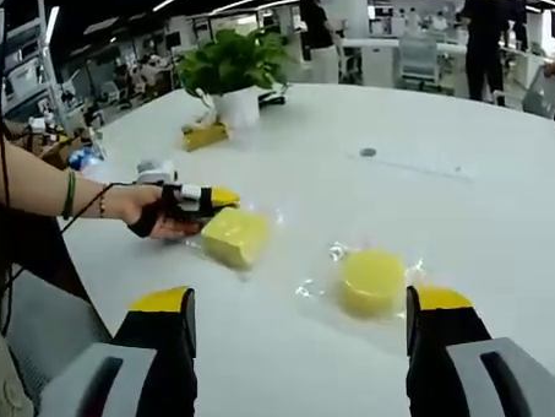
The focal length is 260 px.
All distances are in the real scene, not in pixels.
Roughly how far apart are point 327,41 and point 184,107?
2.229 meters

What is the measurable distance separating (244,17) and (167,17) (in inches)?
76.70

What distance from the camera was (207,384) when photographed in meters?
0.243

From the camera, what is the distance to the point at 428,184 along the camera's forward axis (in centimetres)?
43.4

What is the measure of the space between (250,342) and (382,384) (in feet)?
0.520

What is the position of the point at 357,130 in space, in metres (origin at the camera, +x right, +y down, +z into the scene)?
(0.217, -0.211, 0.660)

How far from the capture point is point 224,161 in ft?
2.120

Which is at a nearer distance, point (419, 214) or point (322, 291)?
point (322, 291)

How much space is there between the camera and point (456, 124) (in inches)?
23.68

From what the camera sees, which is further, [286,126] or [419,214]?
[286,126]

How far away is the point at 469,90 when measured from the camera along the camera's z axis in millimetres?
1906

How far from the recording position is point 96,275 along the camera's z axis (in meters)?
0.397

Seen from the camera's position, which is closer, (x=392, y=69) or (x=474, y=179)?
(x=474, y=179)

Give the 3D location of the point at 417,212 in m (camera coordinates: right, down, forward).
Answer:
(0.231, 0.012, 0.387)

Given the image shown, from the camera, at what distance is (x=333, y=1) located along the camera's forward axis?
3.887 metres

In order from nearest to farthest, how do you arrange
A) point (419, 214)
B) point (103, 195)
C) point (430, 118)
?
1. point (103, 195)
2. point (419, 214)
3. point (430, 118)

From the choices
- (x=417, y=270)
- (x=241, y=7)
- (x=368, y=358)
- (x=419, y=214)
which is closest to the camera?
(x=368, y=358)

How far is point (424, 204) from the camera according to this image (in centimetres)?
39.9

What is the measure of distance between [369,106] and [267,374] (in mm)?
842

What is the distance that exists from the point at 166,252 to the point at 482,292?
0.495m

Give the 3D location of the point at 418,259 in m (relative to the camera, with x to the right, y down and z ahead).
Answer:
(0.195, 0.077, 0.321)

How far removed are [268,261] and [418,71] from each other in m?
3.065

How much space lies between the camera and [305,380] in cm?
23.4
